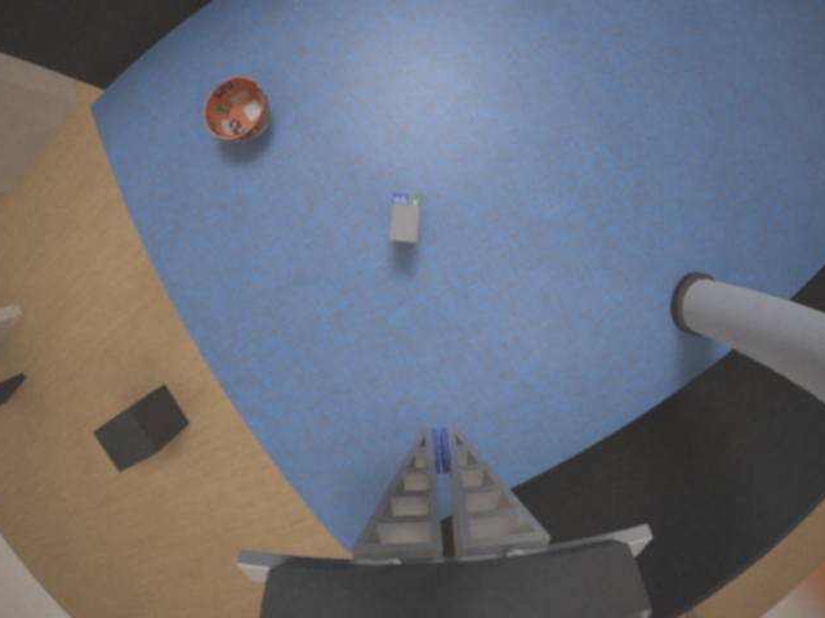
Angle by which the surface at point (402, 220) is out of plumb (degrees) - 90 degrees
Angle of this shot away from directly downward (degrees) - 11 degrees
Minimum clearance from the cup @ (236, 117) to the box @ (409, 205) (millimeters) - 180mm
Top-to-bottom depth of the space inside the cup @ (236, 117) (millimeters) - 48mm
